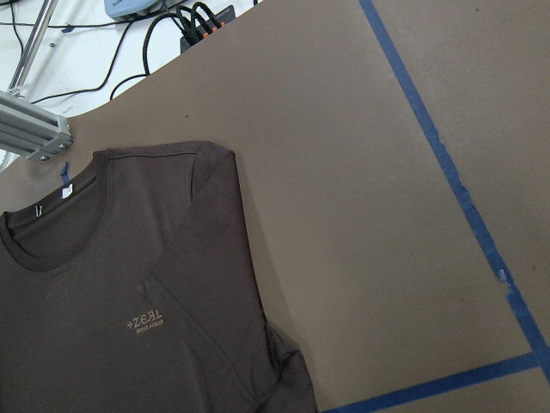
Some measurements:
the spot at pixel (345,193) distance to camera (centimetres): 35.3
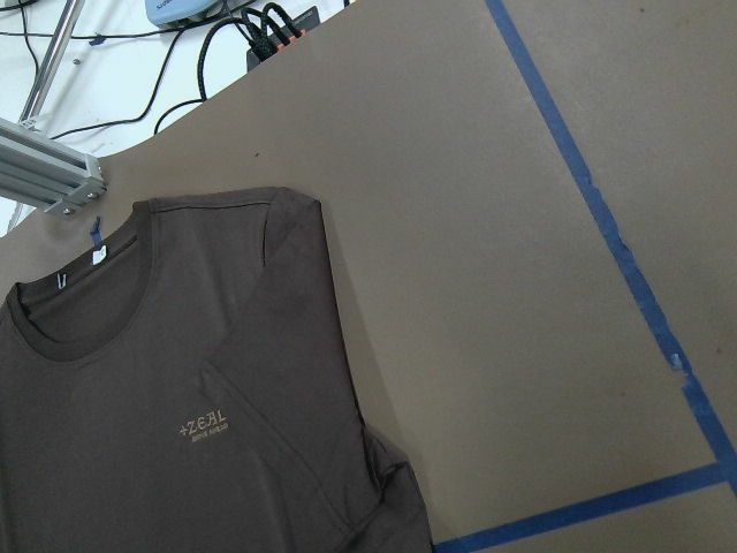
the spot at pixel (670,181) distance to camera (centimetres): 31.5
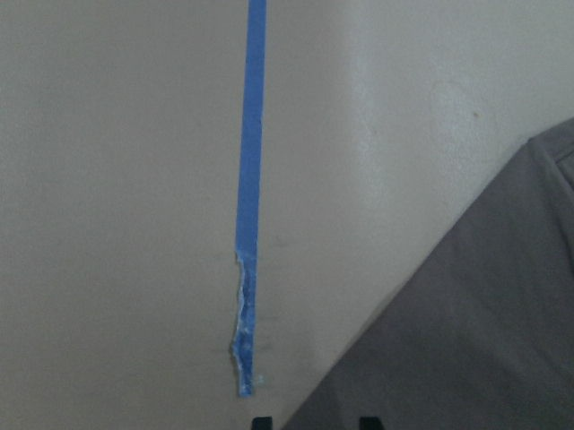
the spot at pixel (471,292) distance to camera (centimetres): 19.5
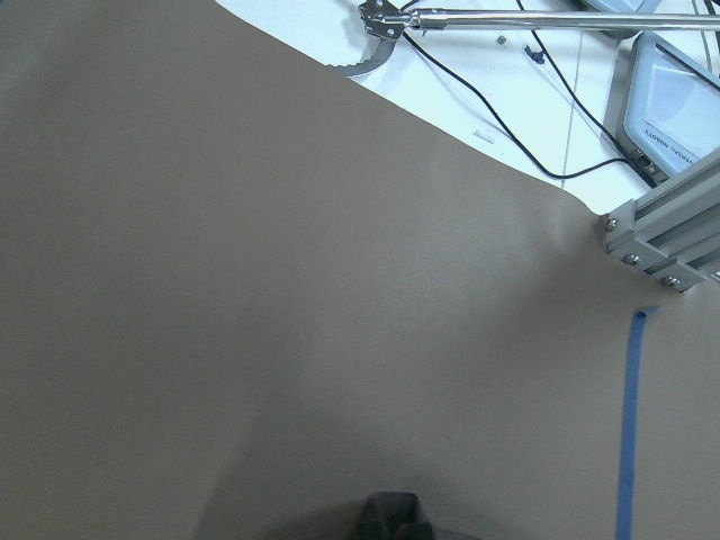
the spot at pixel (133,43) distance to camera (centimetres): 27.6
